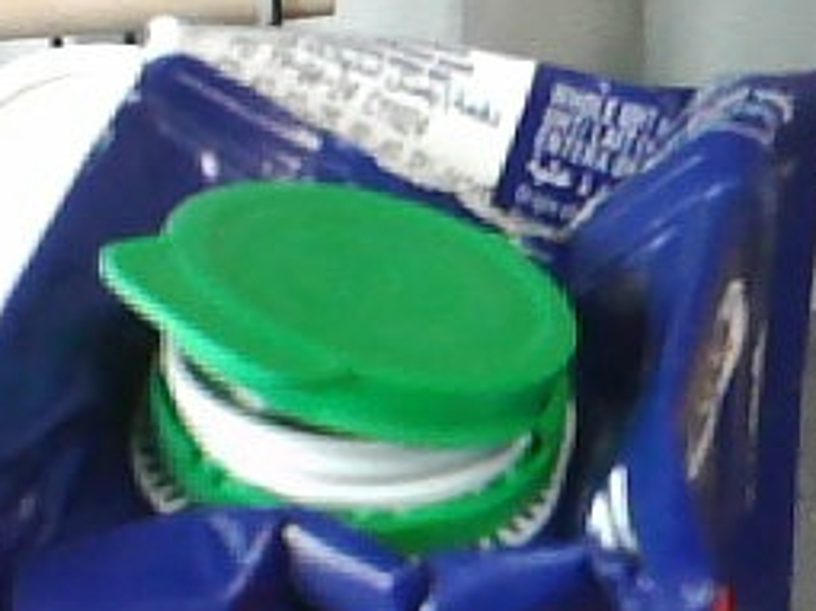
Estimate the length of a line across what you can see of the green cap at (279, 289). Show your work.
Physical size ≈ 2.9 cm
Edges: (120, 243), (566, 373)
Apparent size = √((566 − 120)² + (373 − 243)²) = 465 px
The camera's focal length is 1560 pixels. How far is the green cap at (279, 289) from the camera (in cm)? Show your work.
Depth = focal length × physical size / apparent size = 1560 × 2.9 / 465 = 9.7 cm
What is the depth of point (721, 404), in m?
0.107
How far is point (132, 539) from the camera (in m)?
0.088
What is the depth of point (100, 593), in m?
0.085
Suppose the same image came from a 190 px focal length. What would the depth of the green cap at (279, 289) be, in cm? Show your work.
Depth = focal length × physical size / apparent size = 190 × 2.9 / 465 = 1.2 cm
